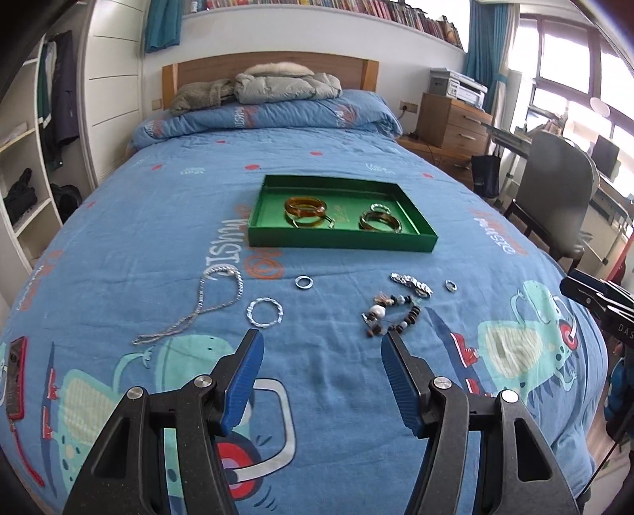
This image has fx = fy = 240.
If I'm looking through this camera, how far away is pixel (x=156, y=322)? 240 mm
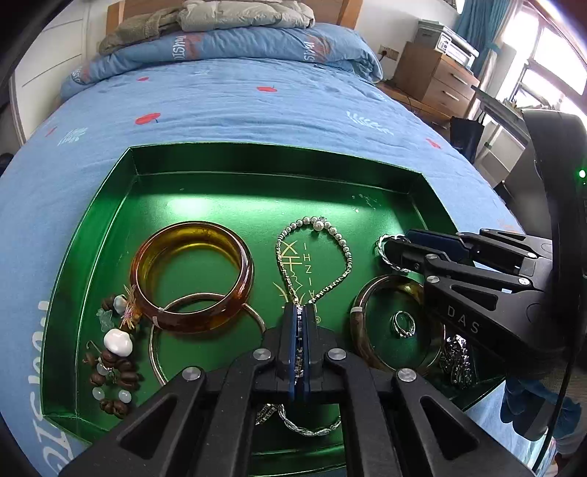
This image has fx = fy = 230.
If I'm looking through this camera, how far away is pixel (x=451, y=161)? 373 mm
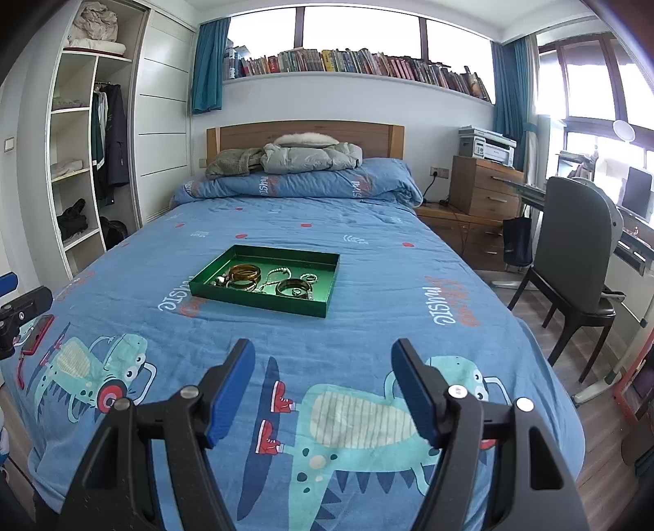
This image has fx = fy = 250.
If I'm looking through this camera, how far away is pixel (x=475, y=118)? 1516 mm
